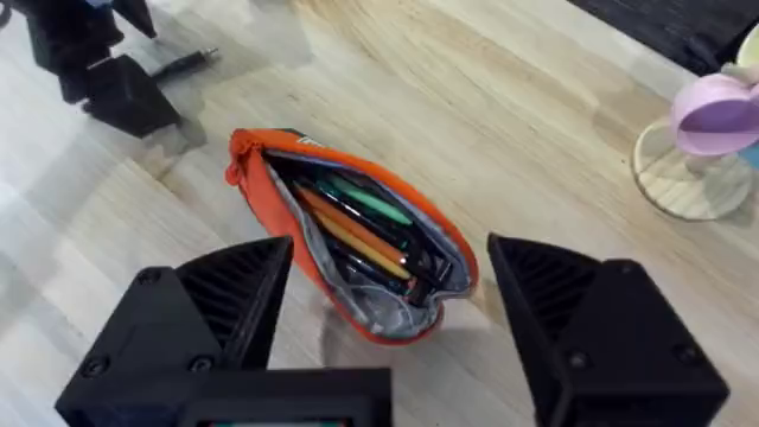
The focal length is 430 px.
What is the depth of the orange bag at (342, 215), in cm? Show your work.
Real span ≈ 20.3 cm
Endpoints: (257, 129), (441, 314)
Apparent span = √((441 − 257)² + (314 − 129)²) = 261 px
Depth = focal length × real span / apparent span = 430 × 20.3 / 261 = 33.4 cm
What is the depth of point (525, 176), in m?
0.40
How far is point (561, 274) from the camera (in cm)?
14.4
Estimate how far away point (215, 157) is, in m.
0.42
